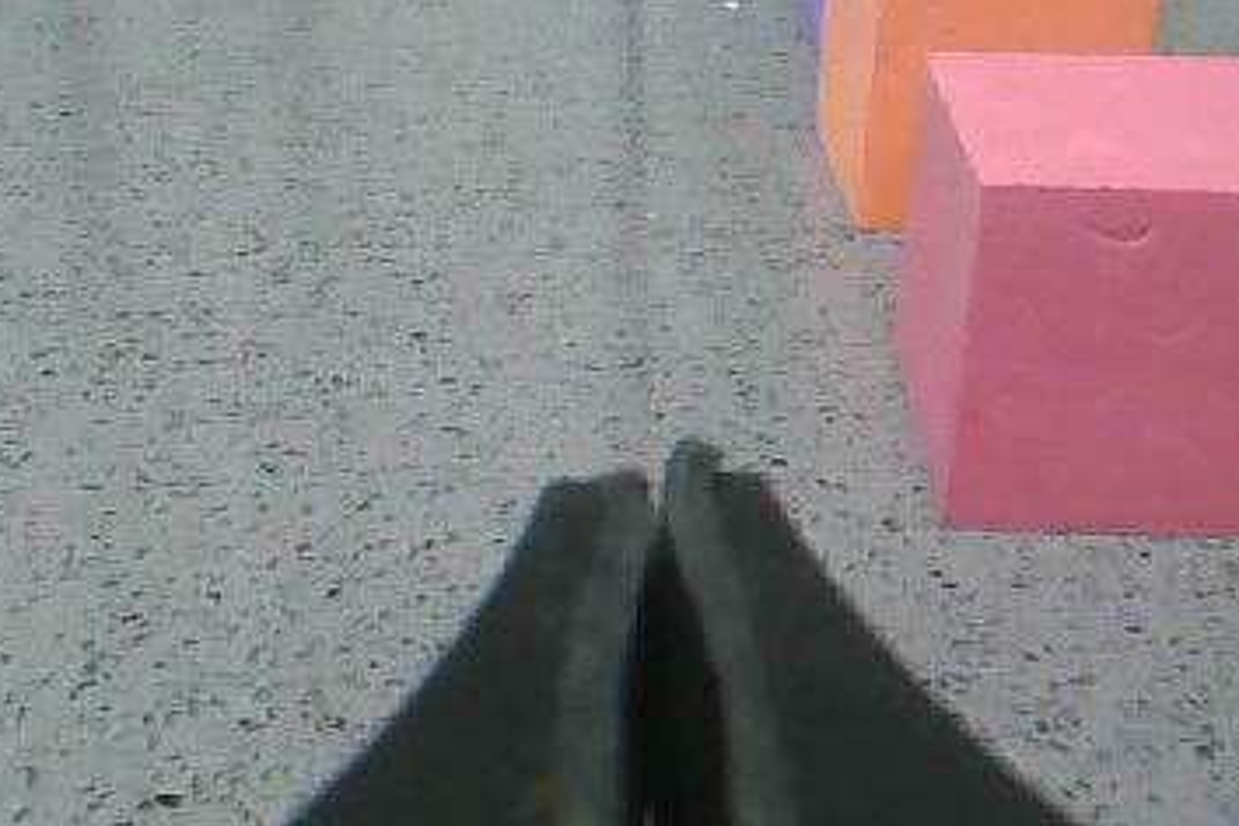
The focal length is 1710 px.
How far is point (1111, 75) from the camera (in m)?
0.291
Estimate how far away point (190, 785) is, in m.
0.218
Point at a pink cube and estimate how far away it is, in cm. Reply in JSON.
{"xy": [1142, 250], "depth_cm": 25.1}
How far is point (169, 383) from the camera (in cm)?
30.8
